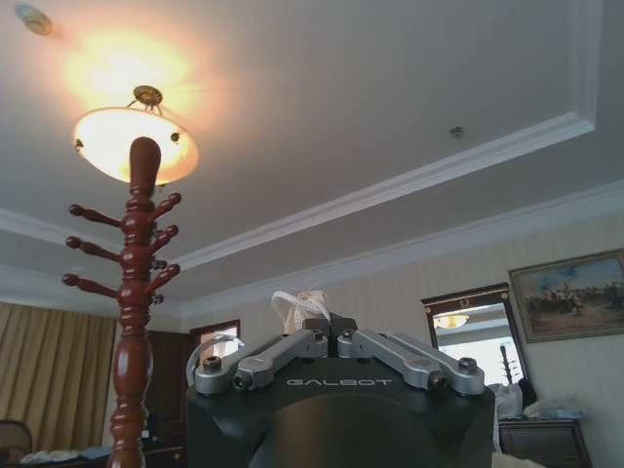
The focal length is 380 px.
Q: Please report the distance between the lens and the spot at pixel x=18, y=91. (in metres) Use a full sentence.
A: Relative to the camera, the spot at pixel x=18, y=91 sits at a depth of 1.90 metres.
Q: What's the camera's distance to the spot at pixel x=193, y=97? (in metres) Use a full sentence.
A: In camera coordinates, the spot at pixel x=193, y=97 has a depth of 2.03 metres.
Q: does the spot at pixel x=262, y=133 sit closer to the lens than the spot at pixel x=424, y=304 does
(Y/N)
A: Y
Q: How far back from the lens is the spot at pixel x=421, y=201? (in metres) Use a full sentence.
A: The distance between the lens and the spot at pixel x=421, y=201 is 3.04 metres.
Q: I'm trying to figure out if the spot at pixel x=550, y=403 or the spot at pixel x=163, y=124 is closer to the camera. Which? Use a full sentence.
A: Of the spot at pixel x=163, y=124 and the spot at pixel x=550, y=403, the one nearer the lens is the spot at pixel x=163, y=124.
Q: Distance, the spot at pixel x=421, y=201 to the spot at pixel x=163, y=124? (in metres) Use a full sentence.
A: From the spot at pixel x=421, y=201 to the spot at pixel x=163, y=124 it is 2.08 metres.
